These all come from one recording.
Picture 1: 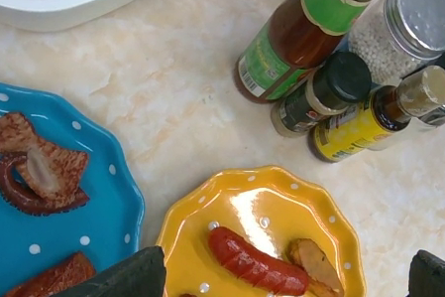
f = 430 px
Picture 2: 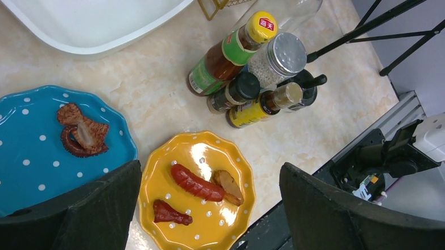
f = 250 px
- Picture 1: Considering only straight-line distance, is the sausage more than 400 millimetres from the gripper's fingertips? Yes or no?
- no
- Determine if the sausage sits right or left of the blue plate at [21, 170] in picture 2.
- right
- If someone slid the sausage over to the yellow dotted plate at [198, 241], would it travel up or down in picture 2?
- down
